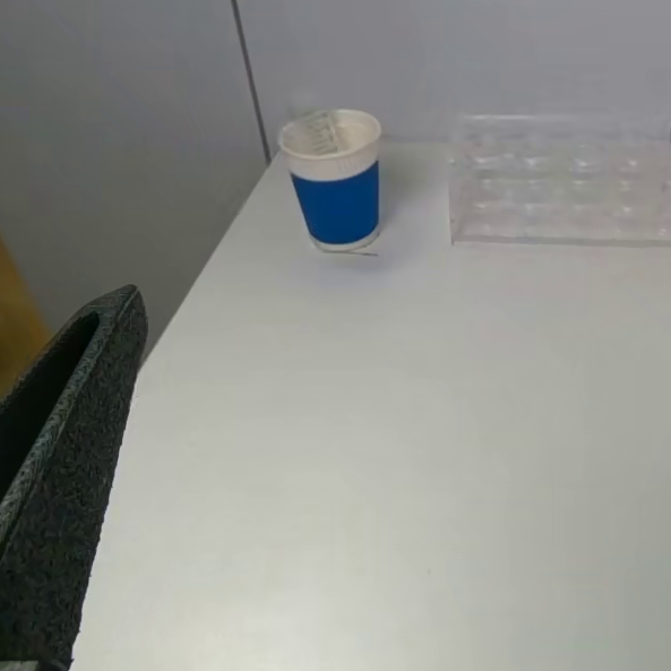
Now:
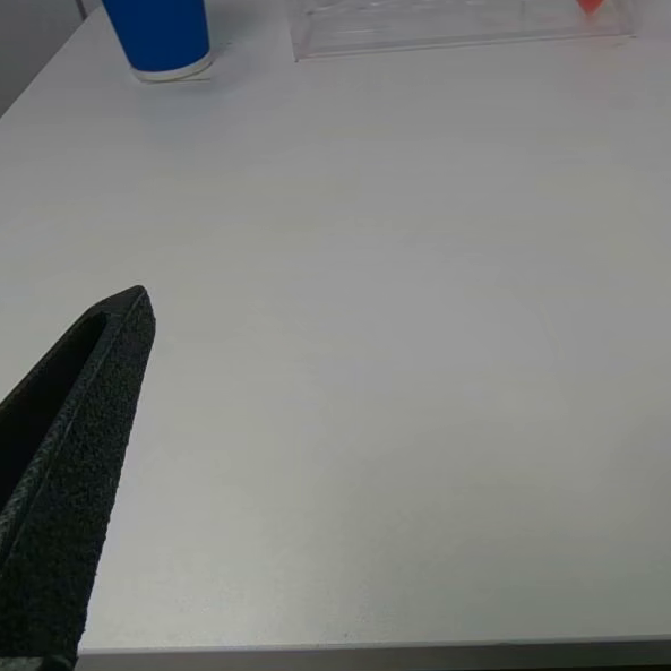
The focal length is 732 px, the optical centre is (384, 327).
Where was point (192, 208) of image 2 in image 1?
[358, 407]
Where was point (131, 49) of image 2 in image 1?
[313, 225]
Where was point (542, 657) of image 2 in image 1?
out of view
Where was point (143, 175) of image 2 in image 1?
[317, 363]
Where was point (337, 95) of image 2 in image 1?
[487, 291]
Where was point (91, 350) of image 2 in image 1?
on the gripper
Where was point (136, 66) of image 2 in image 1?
[314, 237]
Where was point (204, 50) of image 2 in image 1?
[373, 227]
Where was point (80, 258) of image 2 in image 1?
[266, 447]
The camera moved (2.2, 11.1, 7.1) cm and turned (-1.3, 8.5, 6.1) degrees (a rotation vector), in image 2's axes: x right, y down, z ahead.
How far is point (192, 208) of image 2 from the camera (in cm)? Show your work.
Match in image 1: (358, 407)
Lens distortion: small
Without the rotation = (358, 407) rotated by (1.3, -8.5, -6.1) degrees = (256, 400)
Shift in y = 400 - 208 = 192 px
Pixels from centre = 400 - 327 = 73 px
Depth = (focal length × move down - pixels from centre × move ahead) / shift = (732 × 11.1 - 73 × 7.1) / 192 = (8125.2 - 518.3) / 192 = 7606.9 / 192 = 39.6 cm
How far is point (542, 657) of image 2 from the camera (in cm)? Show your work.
Match in image 1: out of view, so can't triangulate
Depth ≈ 21.3 cm
